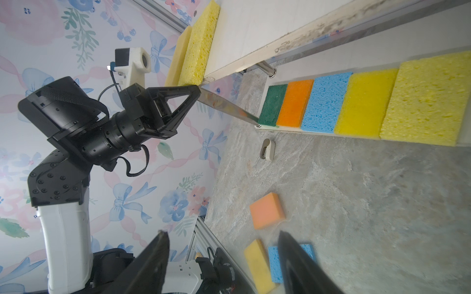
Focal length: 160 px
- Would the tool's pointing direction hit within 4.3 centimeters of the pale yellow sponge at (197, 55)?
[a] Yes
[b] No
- b
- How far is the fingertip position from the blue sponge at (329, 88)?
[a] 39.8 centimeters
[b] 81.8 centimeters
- a
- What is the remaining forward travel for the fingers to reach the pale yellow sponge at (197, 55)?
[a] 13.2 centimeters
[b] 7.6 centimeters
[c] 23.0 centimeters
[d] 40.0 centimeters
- c
